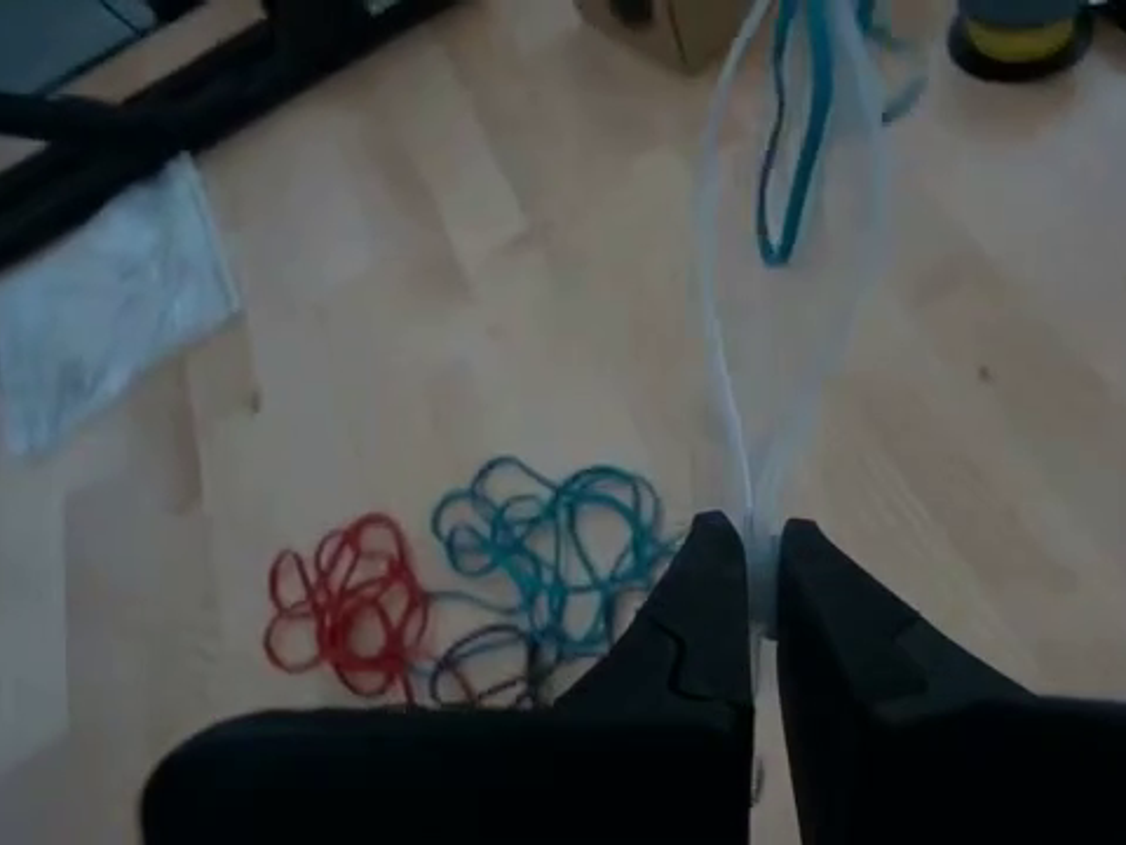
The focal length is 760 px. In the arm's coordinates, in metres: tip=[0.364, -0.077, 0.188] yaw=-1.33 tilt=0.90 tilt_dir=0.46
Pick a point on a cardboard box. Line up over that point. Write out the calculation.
Cardboard box: at (683, 45)
Spot straight below the gripper: (843, 732)
Offset right in the image ≈ -0.045 m
Offset up in the image ≈ 0.345 m
Image right, in the arm's axes = (cos(yaw), sin(yaw)) = (cos(-1.33), sin(-1.33)) = (0.238, -0.971)
Image up, in the arm's axes = (-sin(yaw), cos(yaw)) = (0.971, 0.238)
Move = offset right × image right + offset up × image up = -0.045 × (0.238, -0.971) + 0.345 × (0.971, 0.238) = (0.324, 0.126) m
New position = tip + move = (0.364, -0.077) + (0.324, 0.126) = (0.688, 0.049) m
Length of the move = √(0.324² + 0.126²) = 0.348 m
Already lined up (within 0.02 m)? 0.348 ≥ 0.02, so no
